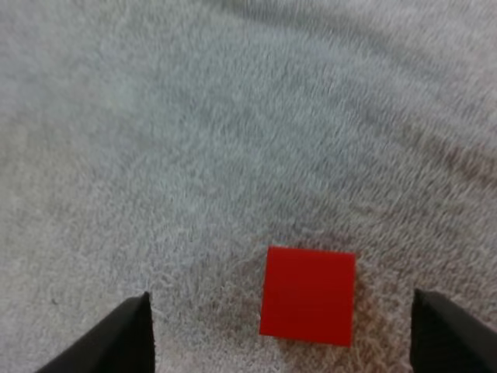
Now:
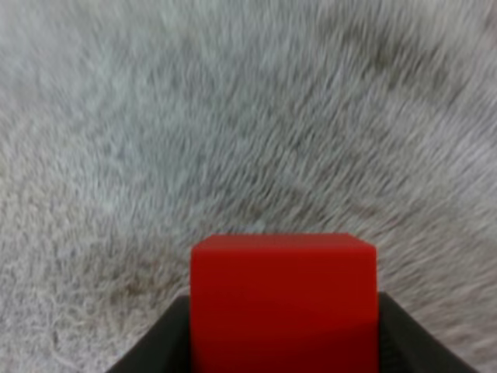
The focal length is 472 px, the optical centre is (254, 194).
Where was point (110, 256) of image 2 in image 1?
[190, 242]
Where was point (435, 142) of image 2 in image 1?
[407, 167]
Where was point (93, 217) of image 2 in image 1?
[181, 215]
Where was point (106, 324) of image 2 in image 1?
[184, 289]
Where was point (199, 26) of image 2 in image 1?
[254, 98]
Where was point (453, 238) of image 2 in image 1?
[422, 230]
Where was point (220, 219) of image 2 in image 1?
[264, 217]
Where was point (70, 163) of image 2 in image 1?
[168, 182]
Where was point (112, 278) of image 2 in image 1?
[191, 257]
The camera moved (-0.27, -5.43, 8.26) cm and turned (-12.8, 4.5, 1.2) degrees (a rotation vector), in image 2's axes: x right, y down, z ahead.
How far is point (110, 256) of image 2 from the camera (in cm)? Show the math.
Same point in image 1: (190, 242)
Lens distortion: small
Without the rotation = (190, 242) rotated by (12.8, -4.5, -1.2) degrees = (151, 138)
Shift in y = 138 - 256 = -118 px
Pixels from centre = 138 - 194 = -56 px
Depth = (focal length * move down - pixels from centre * move ahead) / shift = (472 * (-5.43) - (-56) * 8.26) / (-118) = (-2562.96 - (-462.56)) / (-118) = -2100.4 / (-118) = 17.8 cm
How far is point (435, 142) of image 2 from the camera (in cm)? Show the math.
Same point in image 1: (407, 167)
Lens distortion: small
Without the rotation = (407, 167) rotated by (12.8, -4.5, -1.2) degrees = (370, 57)
Shift in y = 57 - 142 = -85 px
Pixels from centre = 57 - 194 = -137 px
Depth = (focal length * move down - pixels from centre * move ahead) / shift = (472 * (-5.43) - (-137) * 8.26) / (-85) = (-2562.96 - (-1131.62)) / (-85) = -1431.34 / (-85) = 16.8 cm
